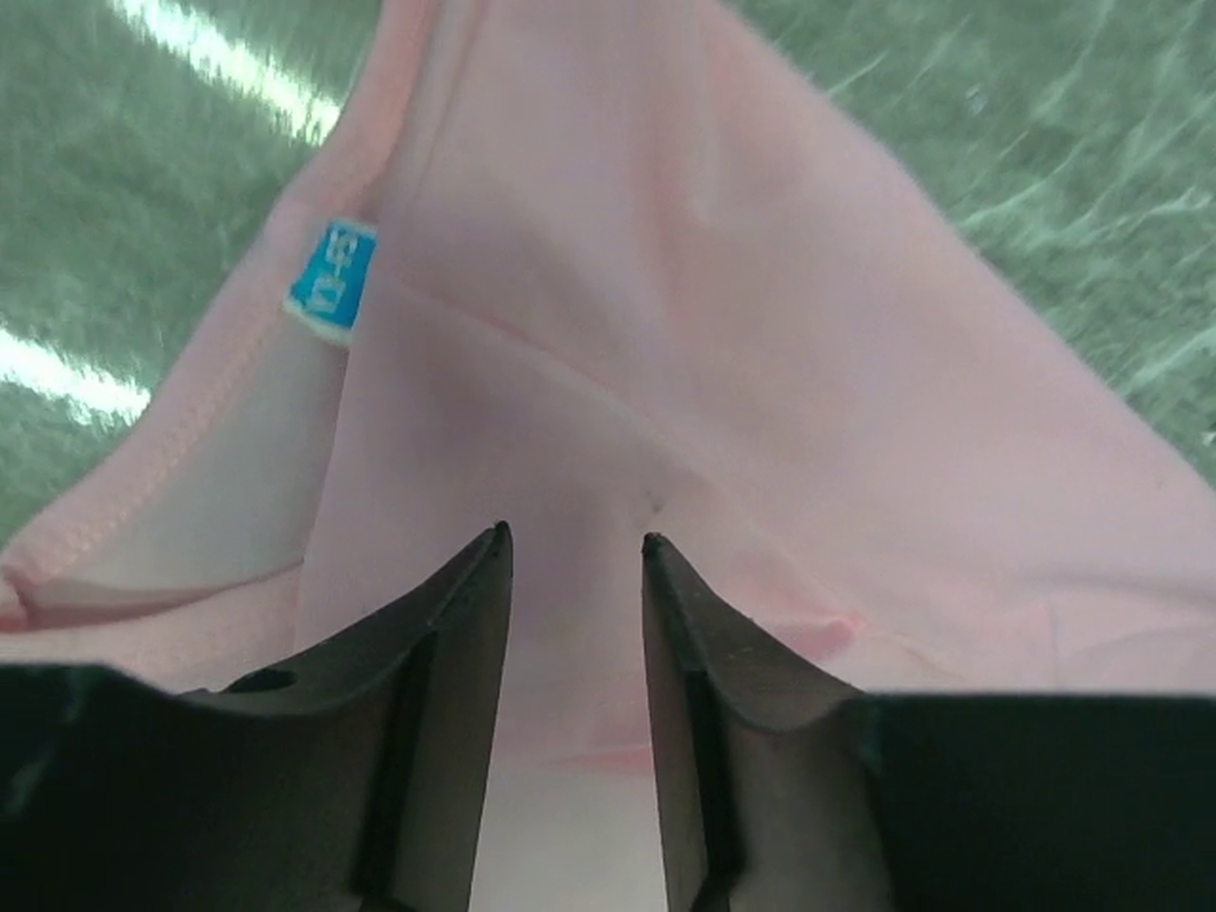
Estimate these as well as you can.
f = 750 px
(1) Along whichever side is longest, how long is the small blue label at pixel (327, 295)? Round it.
Solution: 1 inch.
(2) As seen in the photo, which lies farther from the camera: the small blue label at pixel (327, 295) or the pink cloth at pixel (669, 304)?
[A] the small blue label
[B] the pink cloth
Solution: B
